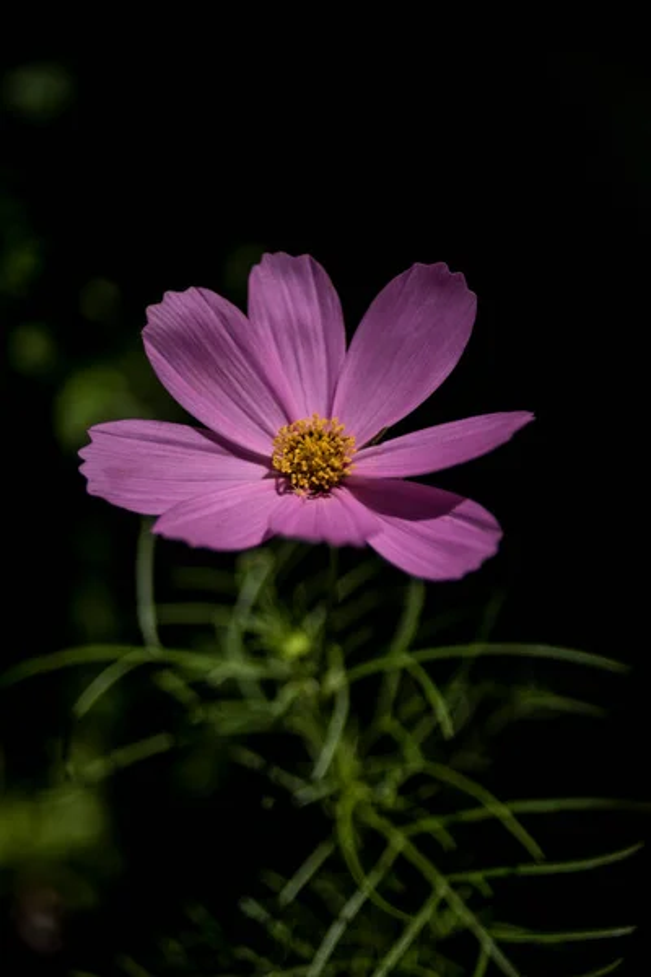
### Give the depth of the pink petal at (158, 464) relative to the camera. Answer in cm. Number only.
28.3

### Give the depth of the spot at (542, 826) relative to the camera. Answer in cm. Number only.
35.7

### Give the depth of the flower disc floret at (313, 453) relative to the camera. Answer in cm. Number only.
29.8

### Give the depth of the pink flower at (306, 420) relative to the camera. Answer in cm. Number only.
30.7

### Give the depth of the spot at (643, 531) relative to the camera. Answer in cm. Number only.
40.9

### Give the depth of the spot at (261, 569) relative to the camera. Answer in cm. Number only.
34.3

